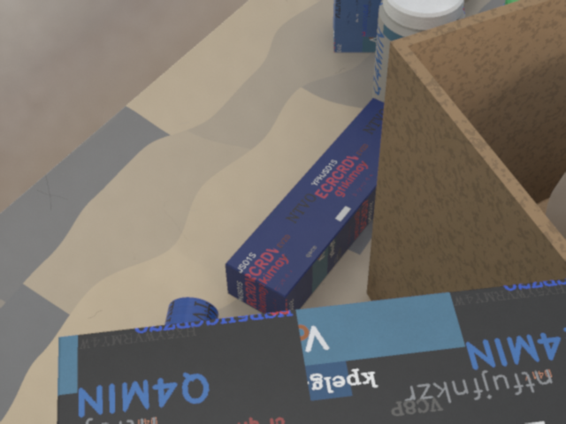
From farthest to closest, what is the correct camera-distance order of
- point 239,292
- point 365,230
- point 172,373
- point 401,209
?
point 365,230 → point 239,292 → point 401,209 → point 172,373

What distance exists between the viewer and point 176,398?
0.889 feet

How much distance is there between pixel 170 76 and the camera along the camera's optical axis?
796 millimetres

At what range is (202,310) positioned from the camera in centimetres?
61.4

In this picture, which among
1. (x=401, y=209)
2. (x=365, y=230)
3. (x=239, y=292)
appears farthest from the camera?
(x=365, y=230)

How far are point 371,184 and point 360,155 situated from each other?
28mm

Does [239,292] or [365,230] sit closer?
[239,292]

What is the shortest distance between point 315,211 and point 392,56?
0.188 m

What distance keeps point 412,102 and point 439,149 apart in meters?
0.029

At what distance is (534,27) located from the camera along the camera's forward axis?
0.518 metres

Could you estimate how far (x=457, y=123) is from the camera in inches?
17.76

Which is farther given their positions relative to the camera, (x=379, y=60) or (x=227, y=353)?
(x=379, y=60)

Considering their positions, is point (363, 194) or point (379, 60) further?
point (379, 60)

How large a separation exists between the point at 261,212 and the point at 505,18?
10.20 inches

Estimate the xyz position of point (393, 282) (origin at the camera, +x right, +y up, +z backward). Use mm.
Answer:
(68, -43, -600)

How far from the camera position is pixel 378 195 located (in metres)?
0.576

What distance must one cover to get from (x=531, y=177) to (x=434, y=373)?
0.378 m

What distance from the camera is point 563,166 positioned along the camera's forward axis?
635 millimetres

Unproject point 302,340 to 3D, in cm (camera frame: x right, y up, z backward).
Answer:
(0.6, -3.7, -28.3)

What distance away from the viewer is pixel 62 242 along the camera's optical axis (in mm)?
688

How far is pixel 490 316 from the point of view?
287 mm

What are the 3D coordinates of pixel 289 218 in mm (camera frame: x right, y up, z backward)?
(4, -4, -655)

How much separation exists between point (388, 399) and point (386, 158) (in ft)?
0.944
